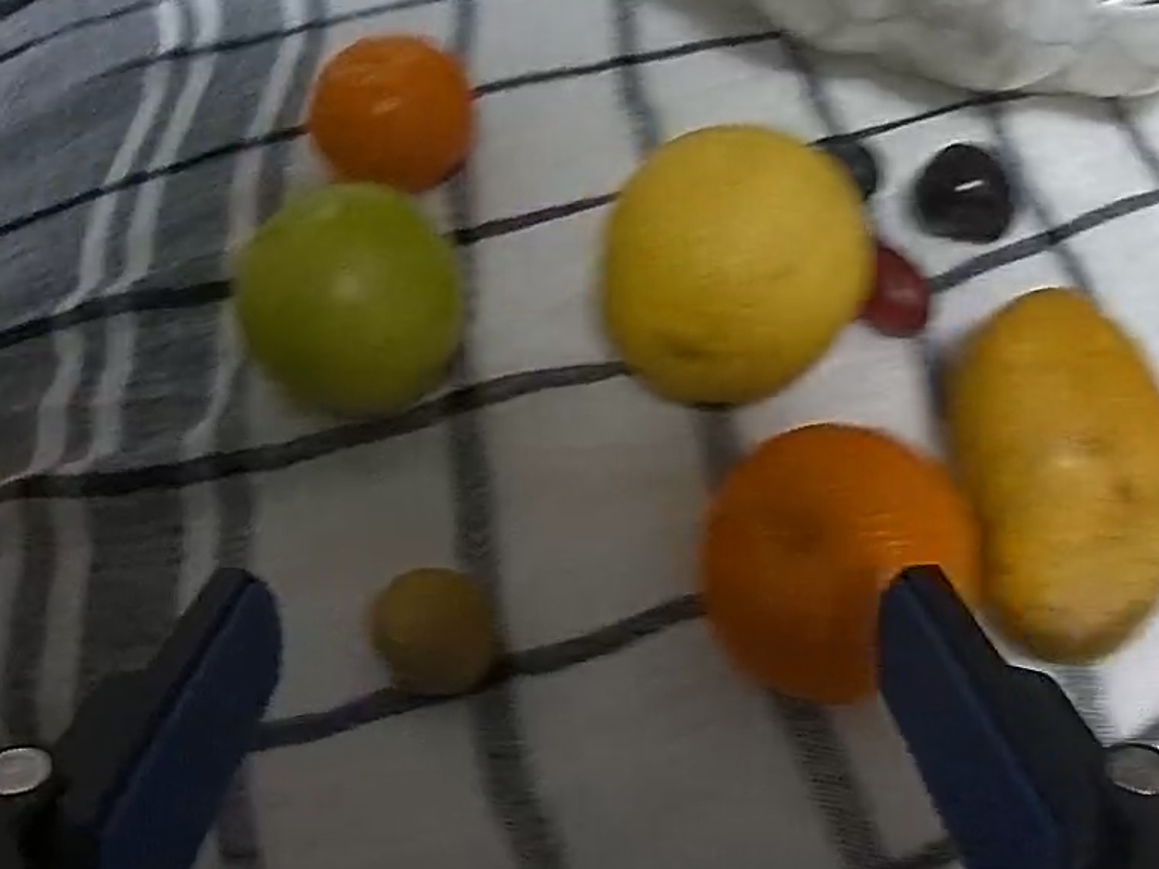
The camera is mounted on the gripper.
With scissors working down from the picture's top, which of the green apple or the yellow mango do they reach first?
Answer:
the green apple
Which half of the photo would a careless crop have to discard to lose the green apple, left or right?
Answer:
left
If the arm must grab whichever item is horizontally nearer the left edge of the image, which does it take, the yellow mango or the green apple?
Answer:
the green apple
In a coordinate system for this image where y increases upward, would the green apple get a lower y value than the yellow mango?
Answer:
no
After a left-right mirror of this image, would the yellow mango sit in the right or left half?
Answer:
left
